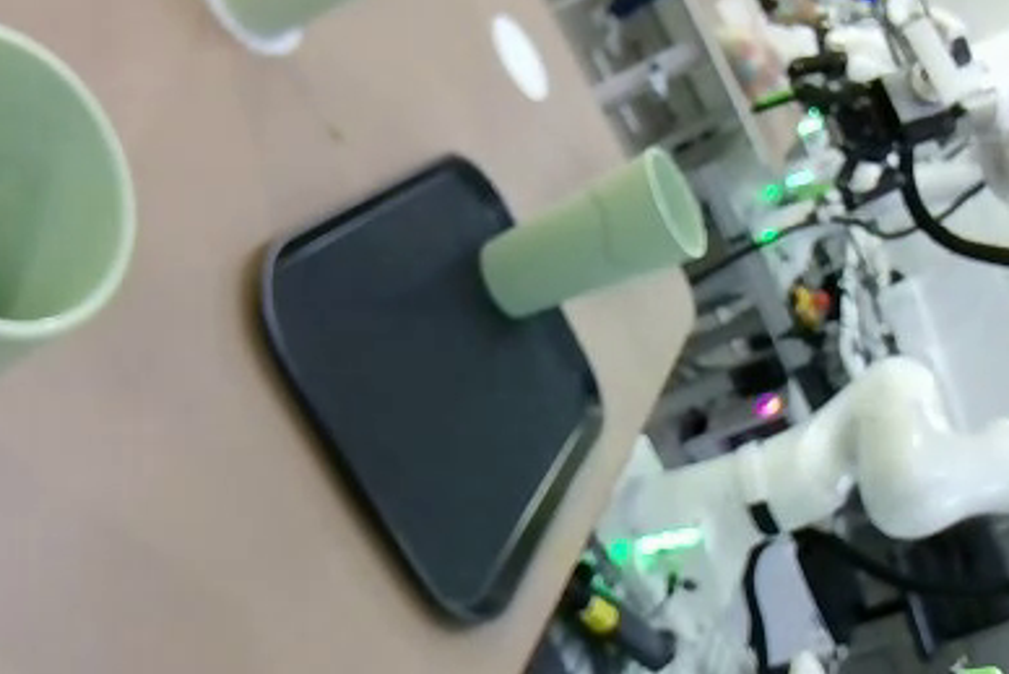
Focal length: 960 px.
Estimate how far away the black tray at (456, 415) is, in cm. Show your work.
Real size ≈ 26.0 cm
Edges: (351, 208), (532, 551)
Size in pixels = √((532 - 351)² + (551 - 208)²) = 388 px
Distance from the camera = focal length · real size / size in pixels = 960 · 26.0 / 388 = 64.3 cm
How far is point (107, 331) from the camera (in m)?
0.394
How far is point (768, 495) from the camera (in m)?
1.078
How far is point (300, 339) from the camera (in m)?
0.515
